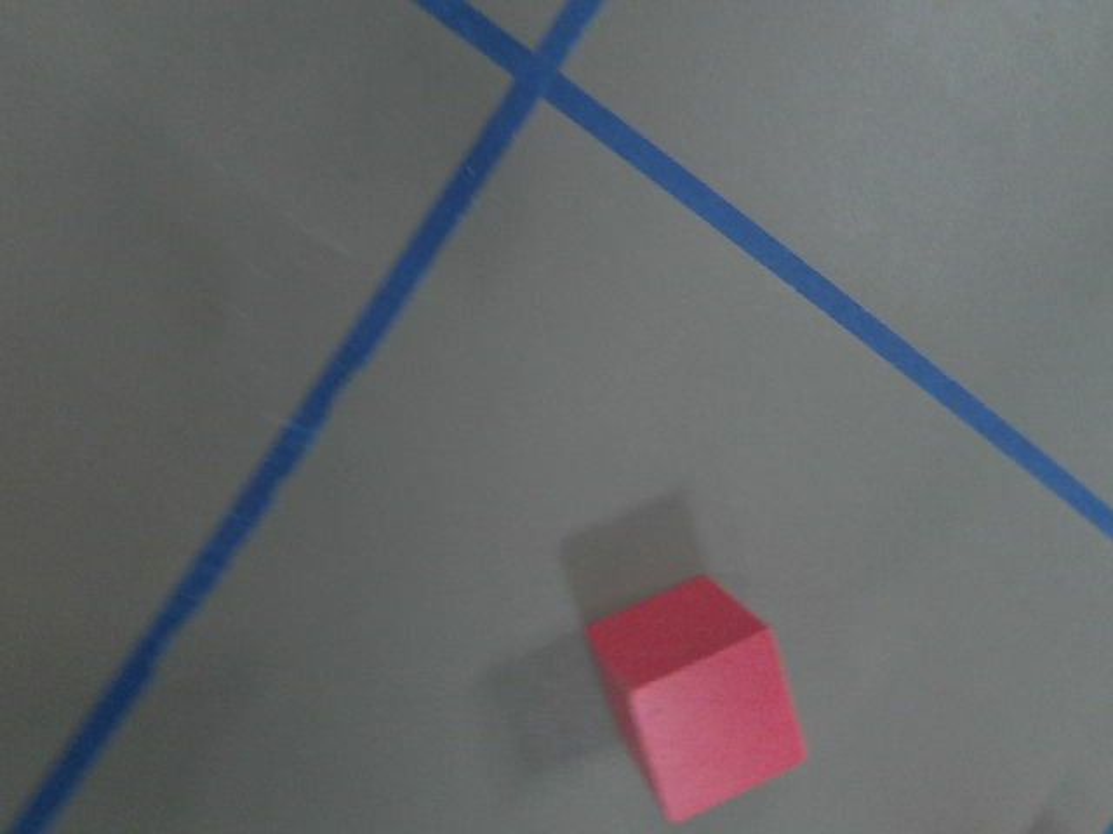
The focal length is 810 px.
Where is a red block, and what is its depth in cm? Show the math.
Location: (693, 673)
Edges: (658, 594), (744, 789)
Apparent size = sqrt((744 - 658)^2 + (789 - 594)^2) = 213 px
True size: about 7.0 cm
Distance = focal length * true size / apparent size = 810 * 7.0 / 213 = 26.6 cm
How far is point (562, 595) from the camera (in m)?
0.291
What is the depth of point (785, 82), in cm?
28.1
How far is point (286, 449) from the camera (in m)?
0.262
